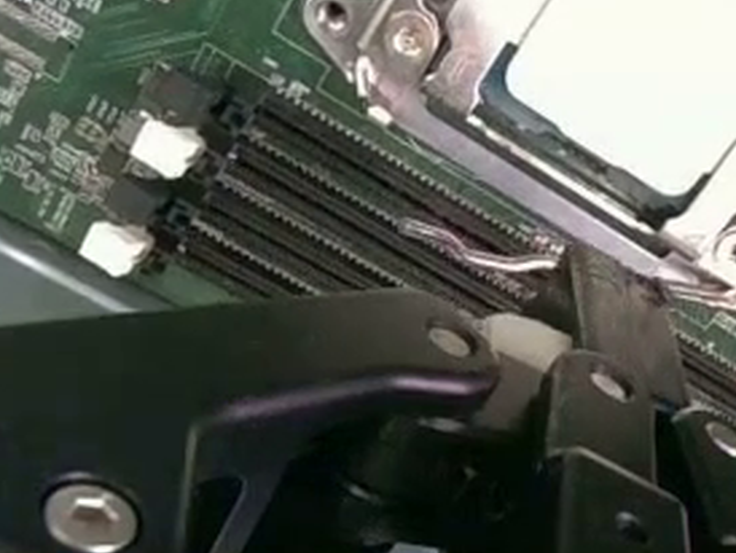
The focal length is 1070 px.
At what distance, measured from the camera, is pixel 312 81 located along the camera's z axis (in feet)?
0.630

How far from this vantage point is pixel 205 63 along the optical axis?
192 mm

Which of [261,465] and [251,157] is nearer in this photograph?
[261,465]

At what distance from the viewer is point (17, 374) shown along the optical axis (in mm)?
83

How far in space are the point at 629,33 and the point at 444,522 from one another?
0.320 ft

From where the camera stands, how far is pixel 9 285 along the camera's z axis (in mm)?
197

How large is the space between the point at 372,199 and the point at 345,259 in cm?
1.3

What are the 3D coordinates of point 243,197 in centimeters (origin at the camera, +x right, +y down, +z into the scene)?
(-2.2, -1.4, 20.0)

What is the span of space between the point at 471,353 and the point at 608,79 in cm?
8.2

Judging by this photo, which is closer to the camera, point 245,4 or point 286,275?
point 245,4

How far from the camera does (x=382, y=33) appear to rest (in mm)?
183

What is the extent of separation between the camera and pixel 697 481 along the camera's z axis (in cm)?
10.9

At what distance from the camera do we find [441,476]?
10.9cm

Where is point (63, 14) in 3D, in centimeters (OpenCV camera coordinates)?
(-5.0, -4.3, 19.1)

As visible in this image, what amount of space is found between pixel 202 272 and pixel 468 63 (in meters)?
0.063

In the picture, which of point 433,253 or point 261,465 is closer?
point 261,465

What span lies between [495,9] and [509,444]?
0.090 meters

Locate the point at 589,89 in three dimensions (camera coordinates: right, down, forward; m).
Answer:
(0.037, -0.031, 0.179)

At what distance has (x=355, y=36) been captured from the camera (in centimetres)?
18.8

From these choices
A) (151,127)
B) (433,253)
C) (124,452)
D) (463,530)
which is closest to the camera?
(124,452)

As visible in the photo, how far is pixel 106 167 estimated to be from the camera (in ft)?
0.662

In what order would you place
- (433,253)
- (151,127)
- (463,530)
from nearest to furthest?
(463,530) < (151,127) < (433,253)

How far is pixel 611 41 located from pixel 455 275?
0.169ft
